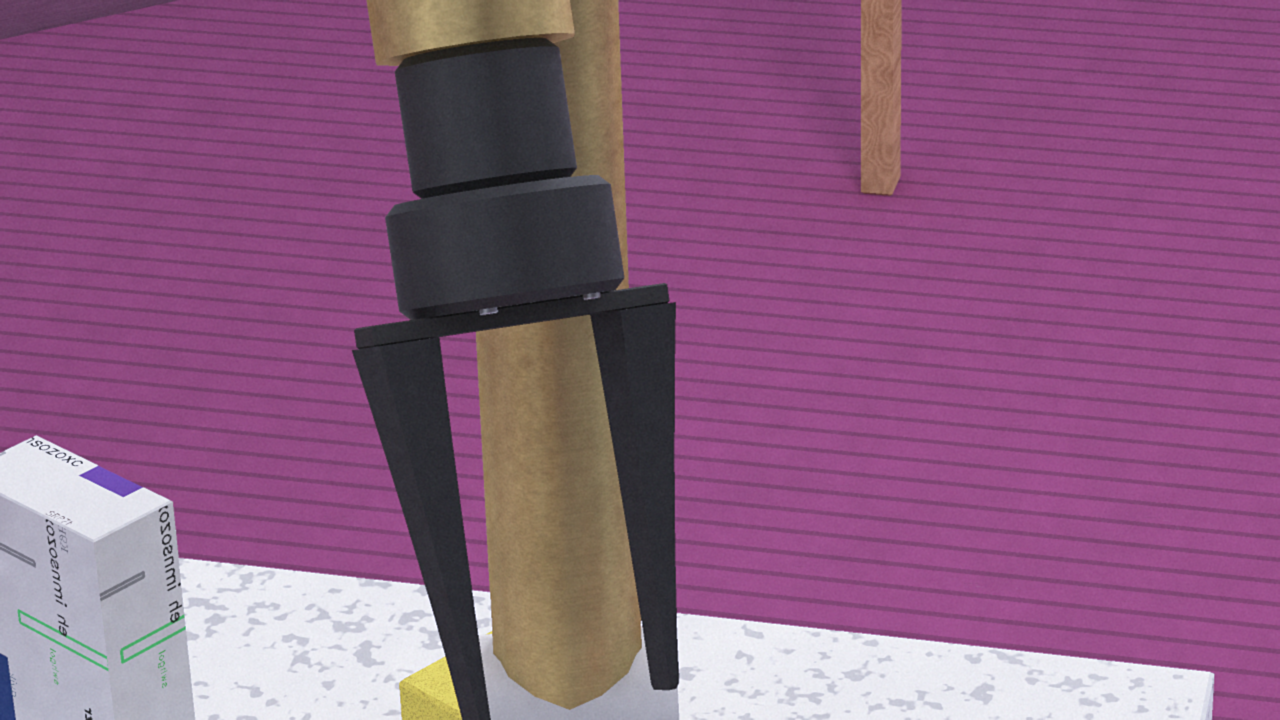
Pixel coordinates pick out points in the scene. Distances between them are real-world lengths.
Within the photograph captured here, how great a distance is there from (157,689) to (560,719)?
0.239m

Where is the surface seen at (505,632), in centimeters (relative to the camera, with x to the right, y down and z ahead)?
(-5.1, 10.4, 133.9)

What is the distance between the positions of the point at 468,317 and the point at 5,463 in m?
0.557

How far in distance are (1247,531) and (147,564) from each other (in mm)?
2220

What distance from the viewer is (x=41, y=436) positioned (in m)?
3.784

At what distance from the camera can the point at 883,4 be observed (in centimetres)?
413.9

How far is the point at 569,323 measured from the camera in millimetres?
1282

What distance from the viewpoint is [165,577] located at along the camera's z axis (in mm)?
1484

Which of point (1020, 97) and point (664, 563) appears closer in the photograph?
point (664, 563)

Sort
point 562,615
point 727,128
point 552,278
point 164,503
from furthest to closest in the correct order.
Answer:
point 727,128 → point 164,503 → point 562,615 → point 552,278

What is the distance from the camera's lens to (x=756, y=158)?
4.364 metres

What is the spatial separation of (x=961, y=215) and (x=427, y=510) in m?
3.254

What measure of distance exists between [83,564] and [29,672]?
87 mm

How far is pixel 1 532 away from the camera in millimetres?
1493

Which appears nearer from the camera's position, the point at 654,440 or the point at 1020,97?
the point at 654,440

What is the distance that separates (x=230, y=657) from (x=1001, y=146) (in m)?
2.811

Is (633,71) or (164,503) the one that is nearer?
(164,503)

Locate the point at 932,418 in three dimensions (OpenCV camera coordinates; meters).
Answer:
(0.313, 0.063, 3.762)

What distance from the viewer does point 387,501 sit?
3639mm

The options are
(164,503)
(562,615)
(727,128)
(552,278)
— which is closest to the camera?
(552,278)

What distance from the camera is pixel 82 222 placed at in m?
4.256

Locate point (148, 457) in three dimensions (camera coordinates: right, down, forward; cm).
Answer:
(-52.2, 10.4, 373.6)

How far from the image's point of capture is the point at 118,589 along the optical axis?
1465 millimetres
